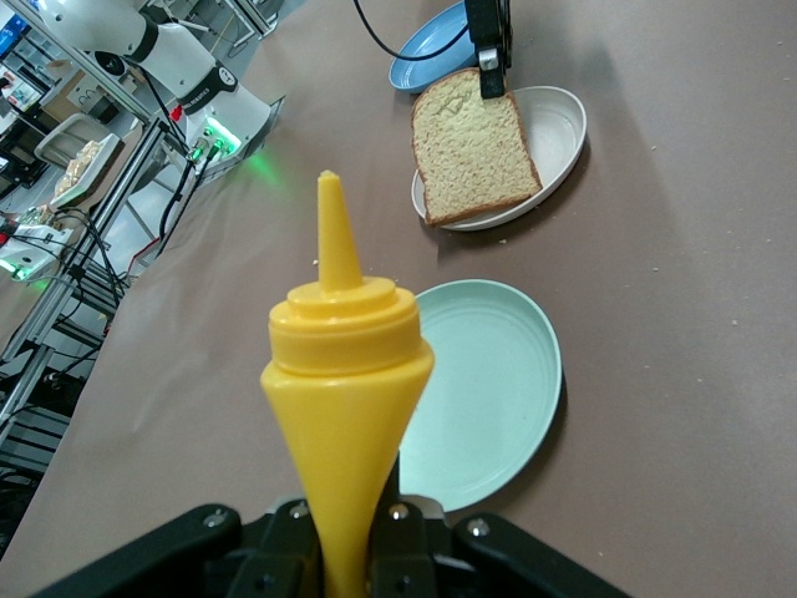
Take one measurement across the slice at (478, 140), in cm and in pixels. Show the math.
Actual size: about 12.1 cm
Opposite edges: (414, 157), (522, 129)
Size in pixels = sqrt((522 - 414)^2 + (157 - 129)^2) = 112 px
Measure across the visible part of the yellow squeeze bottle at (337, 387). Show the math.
Actual size: about 3.6 cm
Opposite edges: (266, 367), (412, 409)
Size in pixels = sqrt((412 - 266)^2 + (409 - 367)^2) = 152 px
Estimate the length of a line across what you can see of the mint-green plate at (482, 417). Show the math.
Actual size: about 17.8 cm
Opposite edges: (470, 504), (496, 282)
Size in pixels = sqrt((496 - 470)^2 + (504 - 282)^2) = 224 px
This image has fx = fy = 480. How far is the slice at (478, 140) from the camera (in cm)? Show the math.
Depth = focal length * actual size / size in pixels = 480 * 12.1 / 112 = 51.9 cm
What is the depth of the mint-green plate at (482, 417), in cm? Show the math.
Depth = focal length * actual size / size in pixels = 480 * 17.8 / 224 = 38.1 cm
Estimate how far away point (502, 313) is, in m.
0.410
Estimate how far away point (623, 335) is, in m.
0.350
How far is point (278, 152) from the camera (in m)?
0.907
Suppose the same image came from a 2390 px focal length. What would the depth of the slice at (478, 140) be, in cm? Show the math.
Depth = focal length * actual size / size in pixels = 2390 * 12.1 / 112 = 258.2 cm
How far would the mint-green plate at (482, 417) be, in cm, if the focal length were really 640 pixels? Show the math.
Depth = focal length * actual size / size in pixels = 640 * 17.8 / 224 = 50.9 cm
